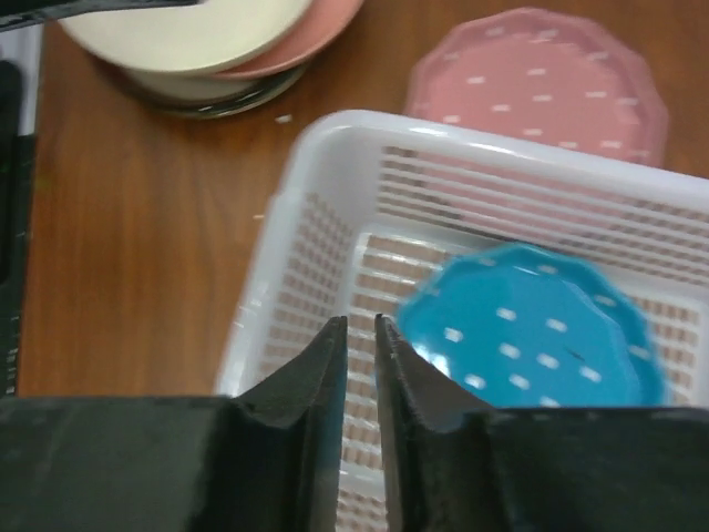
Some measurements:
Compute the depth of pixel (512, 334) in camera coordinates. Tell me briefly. The z-distance from the camera to pixel (512, 334) is 0.314 m.
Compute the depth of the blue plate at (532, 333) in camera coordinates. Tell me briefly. The z-distance from the camera to the blue plate at (532, 333) is 0.314 m.
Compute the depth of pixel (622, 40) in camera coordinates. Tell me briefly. The z-distance from the camera to pixel (622, 40) is 0.368 m.
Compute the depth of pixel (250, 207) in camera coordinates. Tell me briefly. The z-distance from the camera to pixel (250, 207) is 0.352 m.
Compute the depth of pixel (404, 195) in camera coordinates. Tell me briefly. The z-distance from the camera to pixel (404, 195) is 0.304 m.
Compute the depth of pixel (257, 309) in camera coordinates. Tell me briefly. The z-distance from the camera to pixel (257, 309) is 0.234 m.
